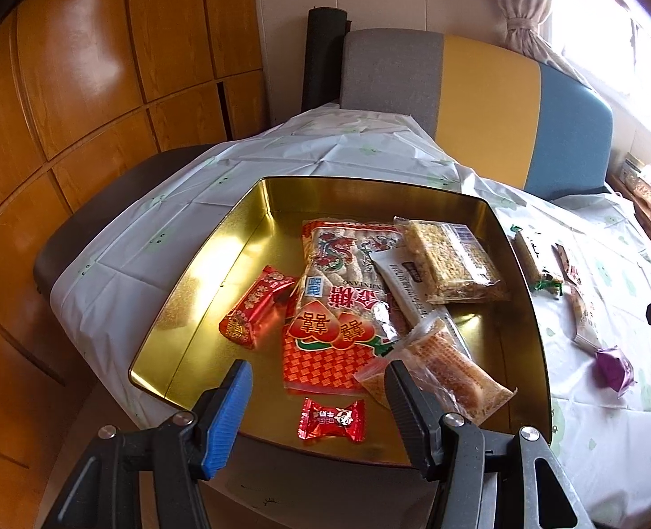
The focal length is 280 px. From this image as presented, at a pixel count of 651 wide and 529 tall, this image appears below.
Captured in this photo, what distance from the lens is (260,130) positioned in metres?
1.289

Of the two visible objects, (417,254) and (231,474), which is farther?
(417,254)

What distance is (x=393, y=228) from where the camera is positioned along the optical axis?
29.8 cm

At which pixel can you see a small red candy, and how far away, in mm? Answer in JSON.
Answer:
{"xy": [332, 420], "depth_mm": 150}

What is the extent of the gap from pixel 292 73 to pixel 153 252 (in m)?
1.273

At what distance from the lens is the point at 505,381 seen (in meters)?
0.170

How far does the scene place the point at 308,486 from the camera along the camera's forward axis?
5.37 inches

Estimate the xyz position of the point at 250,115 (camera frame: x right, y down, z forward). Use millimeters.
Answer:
(-360, -746, 1183)

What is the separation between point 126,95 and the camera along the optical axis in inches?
22.18

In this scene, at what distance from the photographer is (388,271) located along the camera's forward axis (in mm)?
240

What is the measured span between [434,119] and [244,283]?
91.2cm

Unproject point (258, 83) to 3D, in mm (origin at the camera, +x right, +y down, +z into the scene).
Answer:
(-330, -936, 1153)

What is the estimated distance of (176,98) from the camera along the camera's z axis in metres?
0.757

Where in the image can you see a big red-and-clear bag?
(342,293)

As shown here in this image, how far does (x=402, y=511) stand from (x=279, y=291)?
201mm

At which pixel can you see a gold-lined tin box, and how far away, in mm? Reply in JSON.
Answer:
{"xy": [212, 266], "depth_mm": 247}

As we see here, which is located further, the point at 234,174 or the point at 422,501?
the point at 234,174

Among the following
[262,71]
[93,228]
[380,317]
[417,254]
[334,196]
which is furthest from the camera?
[262,71]

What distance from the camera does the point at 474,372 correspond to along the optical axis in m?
0.141

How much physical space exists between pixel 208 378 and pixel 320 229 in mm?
185
